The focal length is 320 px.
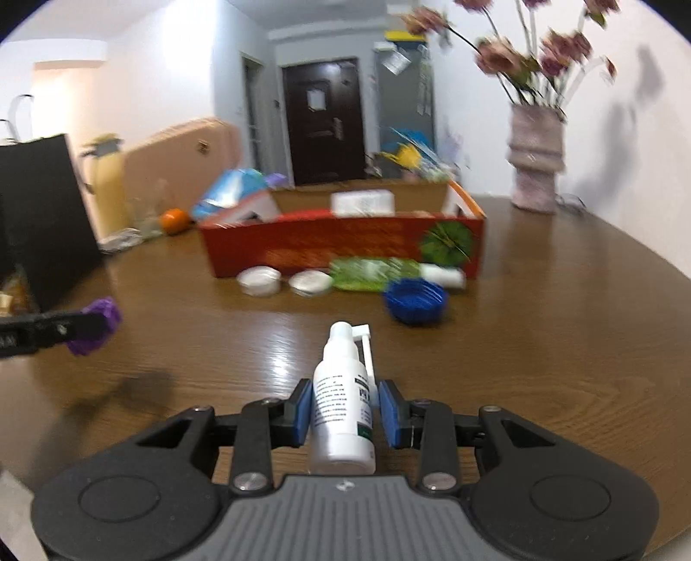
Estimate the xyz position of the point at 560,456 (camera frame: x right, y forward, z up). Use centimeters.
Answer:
(4.9, 5.6, -3.3)

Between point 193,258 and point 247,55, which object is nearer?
point 193,258

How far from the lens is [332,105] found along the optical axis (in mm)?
4040

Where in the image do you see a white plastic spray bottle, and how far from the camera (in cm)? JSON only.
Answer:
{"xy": [343, 398], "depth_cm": 12.3}

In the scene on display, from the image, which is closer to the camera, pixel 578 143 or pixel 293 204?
pixel 293 204

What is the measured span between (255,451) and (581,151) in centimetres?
94.7

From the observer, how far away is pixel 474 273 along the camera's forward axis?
1.086 feet

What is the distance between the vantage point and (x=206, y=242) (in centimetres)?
36.0

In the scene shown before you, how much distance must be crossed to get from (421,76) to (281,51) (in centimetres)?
264.1

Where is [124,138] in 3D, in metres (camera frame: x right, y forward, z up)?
(-2.289, 2.356, 1.784)

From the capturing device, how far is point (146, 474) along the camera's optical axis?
50 millimetres

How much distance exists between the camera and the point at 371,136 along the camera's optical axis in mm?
4252

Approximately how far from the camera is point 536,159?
52.0 cm

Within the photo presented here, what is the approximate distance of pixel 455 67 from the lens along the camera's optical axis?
1630 mm

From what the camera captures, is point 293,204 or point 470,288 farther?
point 293,204

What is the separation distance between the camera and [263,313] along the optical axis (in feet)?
1.004

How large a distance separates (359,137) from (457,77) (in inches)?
113.53

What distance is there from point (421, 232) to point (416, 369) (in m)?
0.154
